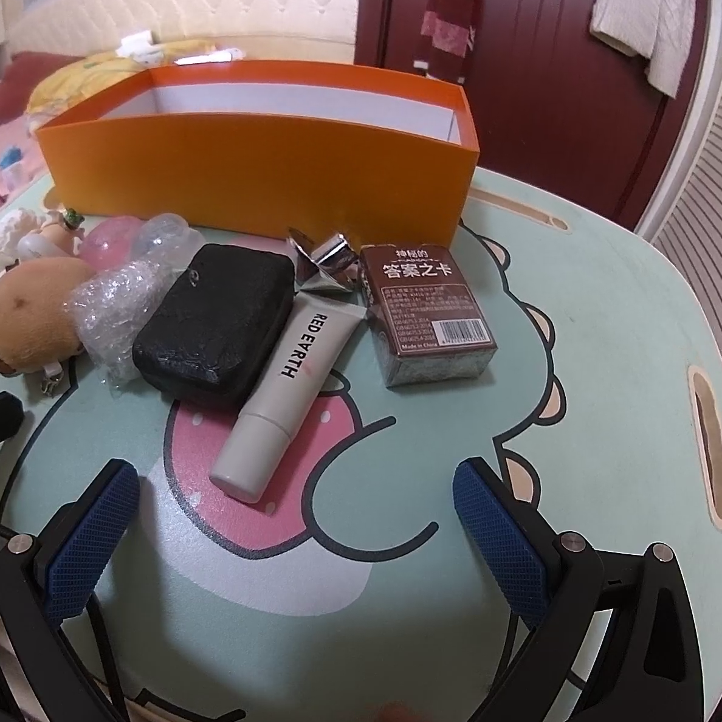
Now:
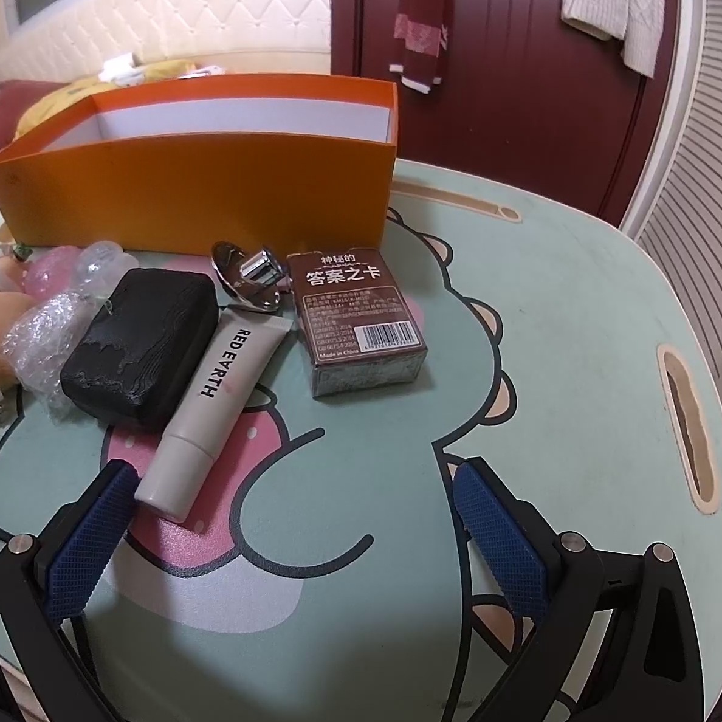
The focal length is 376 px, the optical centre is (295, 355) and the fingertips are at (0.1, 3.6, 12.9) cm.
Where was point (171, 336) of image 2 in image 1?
[255, 314]
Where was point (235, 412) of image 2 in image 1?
[312, 395]
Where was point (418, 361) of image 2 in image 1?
[487, 358]
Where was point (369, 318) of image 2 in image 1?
[445, 313]
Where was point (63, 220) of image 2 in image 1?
[120, 190]
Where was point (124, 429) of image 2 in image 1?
[191, 405]
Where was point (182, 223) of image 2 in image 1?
[249, 202]
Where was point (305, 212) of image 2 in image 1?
[382, 204]
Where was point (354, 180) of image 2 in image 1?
[429, 178]
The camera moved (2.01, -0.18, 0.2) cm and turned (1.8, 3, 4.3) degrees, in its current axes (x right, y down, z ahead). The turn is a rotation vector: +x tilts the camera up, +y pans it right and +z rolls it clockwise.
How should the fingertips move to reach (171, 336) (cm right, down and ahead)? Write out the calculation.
Same point in image 1: (255, 314)
Lens distortion: small
Without the rotation = (255, 314) rotated by (-1.8, -3, -4.3) degrees = (233, 330)
Shift in x = 233 - 171 = 62 px
Pixels from centre = 233 - 295 = -62 px
Depth = (focal length × move right - pixels from centre × move ahead) / shift = (376 × 2.01 - (-62) × 0.2) / 62 = (755.76 - (-12.4)) / 62 = 768.16 / 62 = 12.4 cm
Right of the camera ≈ -4.3 cm
Down from the camera ≈ -0.7 cm
Offset = (right, down, depth) - fingertips = (-4.3, -0.7, 12.4) - (0.1, 3.6, 12.9) = (-4.4, -4.3, -0.5) cm
Between the fingers? no
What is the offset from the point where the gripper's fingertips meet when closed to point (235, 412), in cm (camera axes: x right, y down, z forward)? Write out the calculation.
Same point in image 1: (312, 395)
Lens distortion: small
Without the rotation = (312, 395) rotated by (-1.8, -3, -4.3) degrees = (296, 406)
Shift in x = 296 - 235 = 61 px
Pixels from centre = 296 - 295 = 1 px
Depth = (focal length × move right - pixels from centre × move ahead) / shift = (376 × 2.01 - 1 × 0.2) / 61 = (755.76 - 0.2) / 61 = 755.56 / 61 = 12.4 cm
Right of the camera = (x - centre x) × depth / focal length = (235 - 295) × 12.4 / 376 = -2.0 cm
Down from the camera = (y - centre y) × depth / focal length = (412 - 355) × 12.4 / 376 = 1.9 cm
Offset = (right, down, depth) - fingertips = (-2.0, 1.9, 12.4) - (0.1, 3.6, 12.9) = (-2.1, -1.7, -0.5) cm
Between the fingers? maybe
